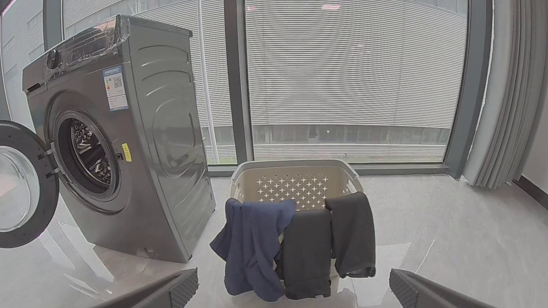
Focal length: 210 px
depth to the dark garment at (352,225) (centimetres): 49
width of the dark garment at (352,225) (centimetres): 11
